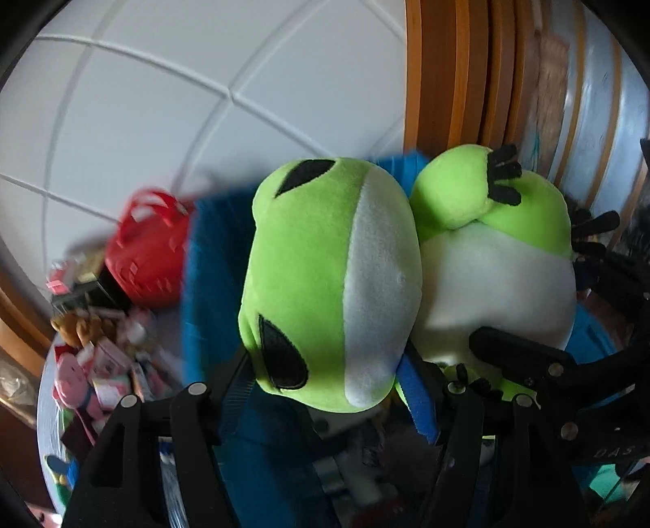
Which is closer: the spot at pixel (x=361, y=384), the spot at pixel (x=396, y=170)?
The spot at pixel (x=361, y=384).

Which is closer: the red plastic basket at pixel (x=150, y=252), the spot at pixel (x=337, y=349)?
The spot at pixel (x=337, y=349).

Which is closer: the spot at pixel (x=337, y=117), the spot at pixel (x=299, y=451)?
The spot at pixel (x=299, y=451).

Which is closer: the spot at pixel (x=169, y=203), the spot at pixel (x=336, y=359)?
The spot at pixel (x=336, y=359).

